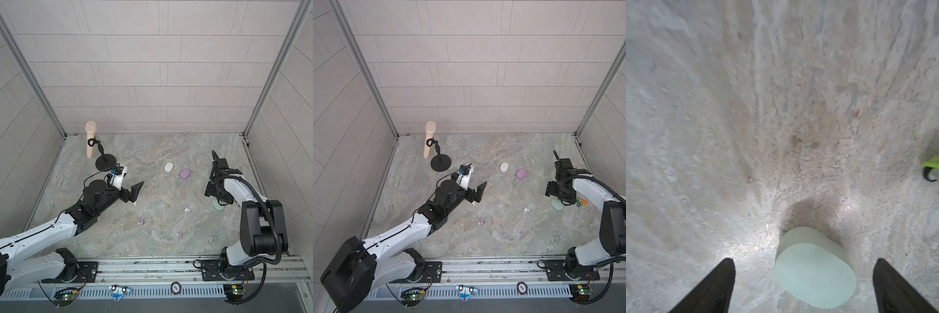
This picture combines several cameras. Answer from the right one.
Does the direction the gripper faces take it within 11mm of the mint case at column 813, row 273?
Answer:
no
